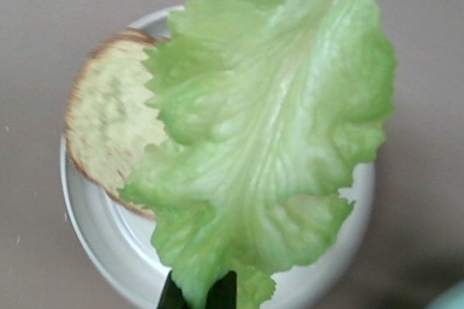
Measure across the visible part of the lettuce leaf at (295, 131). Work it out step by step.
True size ≈ 6.9 cm
Endpoints: (153, 104), (379, 148)
Size in the image = sqrt((379 - 153)^2 + (148 - 104)^2) = 230 px
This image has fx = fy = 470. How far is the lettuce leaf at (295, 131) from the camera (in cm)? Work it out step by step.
Depth = focal length * true size / size in the image = 470 * 6.9 / 230 = 14.1 cm
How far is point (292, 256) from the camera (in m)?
0.140
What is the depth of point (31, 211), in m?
0.349
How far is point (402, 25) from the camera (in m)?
0.277
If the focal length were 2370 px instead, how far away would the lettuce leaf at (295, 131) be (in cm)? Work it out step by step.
Depth = focal length * true size / size in the image = 2370 * 6.9 / 230 = 71.1 cm
